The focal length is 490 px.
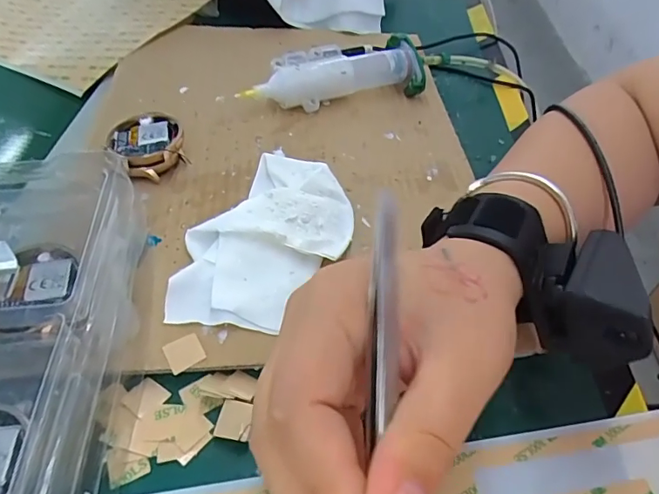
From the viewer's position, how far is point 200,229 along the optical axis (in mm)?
259

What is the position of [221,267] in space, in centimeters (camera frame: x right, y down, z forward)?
(-5.4, 1.0, 24.8)

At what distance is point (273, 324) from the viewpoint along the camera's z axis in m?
0.234

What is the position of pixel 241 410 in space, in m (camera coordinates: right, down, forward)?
(-0.037, 0.069, 0.211)

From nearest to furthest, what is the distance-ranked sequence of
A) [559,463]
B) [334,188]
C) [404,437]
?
[404,437], [559,463], [334,188]

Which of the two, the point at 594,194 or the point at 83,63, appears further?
the point at 83,63

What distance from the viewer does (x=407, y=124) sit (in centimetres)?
35.7

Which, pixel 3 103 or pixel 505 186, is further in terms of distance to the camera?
pixel 3 103

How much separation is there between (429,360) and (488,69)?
1.117 ft

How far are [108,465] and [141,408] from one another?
0.078 ft

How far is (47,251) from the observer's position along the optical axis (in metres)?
0.226

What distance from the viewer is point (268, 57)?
0.414 m

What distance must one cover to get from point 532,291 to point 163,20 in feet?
1.271

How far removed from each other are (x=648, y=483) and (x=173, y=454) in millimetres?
201

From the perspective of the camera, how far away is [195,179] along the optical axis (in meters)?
0.299

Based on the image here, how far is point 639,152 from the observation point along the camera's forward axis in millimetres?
283

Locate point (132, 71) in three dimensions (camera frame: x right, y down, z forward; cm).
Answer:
(-15.2, -13.6, 37.6)

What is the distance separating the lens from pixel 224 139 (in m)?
0.326

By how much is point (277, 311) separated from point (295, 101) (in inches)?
6.88

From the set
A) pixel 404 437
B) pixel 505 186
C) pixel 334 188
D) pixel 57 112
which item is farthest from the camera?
pixel 57 112

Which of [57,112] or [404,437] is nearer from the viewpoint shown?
[404,437]

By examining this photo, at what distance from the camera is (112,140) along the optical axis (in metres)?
0.298

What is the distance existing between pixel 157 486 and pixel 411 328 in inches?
4.84
